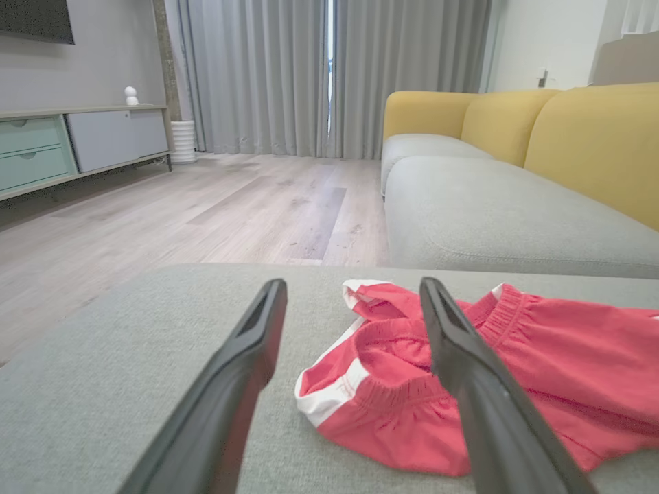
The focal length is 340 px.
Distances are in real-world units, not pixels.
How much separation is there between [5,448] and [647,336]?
42.0 cm

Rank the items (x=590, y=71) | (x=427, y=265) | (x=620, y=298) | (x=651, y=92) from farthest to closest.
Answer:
(x=590, y=71) → (x=651, y=92) → (x=427, y=265) → (x=620, y=298)

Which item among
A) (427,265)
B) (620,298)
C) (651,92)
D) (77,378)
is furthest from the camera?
(651,92)

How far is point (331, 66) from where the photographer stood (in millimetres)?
3324

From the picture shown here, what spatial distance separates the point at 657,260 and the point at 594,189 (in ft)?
1.700

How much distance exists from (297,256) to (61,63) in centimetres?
209.3

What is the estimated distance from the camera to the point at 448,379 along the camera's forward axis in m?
0.079

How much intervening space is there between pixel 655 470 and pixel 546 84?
91.66 inches

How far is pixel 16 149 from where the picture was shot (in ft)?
5.159

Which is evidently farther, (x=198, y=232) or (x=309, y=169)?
(x=309, y=169)

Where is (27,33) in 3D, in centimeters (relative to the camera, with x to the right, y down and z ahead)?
(-159.7, -113.4, 181.6)

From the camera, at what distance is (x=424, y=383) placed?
0.201 m

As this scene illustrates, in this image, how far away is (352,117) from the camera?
11.361ft

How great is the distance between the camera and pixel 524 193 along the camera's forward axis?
33.20 inches

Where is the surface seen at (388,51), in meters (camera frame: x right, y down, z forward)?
(0.566, -1.855, 3.204)

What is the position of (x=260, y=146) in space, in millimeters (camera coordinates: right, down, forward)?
(-729, -1071, 3677)

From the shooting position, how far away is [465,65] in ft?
10.380

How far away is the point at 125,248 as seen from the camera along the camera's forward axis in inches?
54.72

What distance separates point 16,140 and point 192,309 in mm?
1854

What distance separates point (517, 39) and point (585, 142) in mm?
1818

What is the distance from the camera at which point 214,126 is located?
365.2 cm

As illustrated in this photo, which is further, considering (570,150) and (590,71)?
(590,71)

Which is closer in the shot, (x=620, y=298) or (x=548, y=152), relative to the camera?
(x=620, y=298)
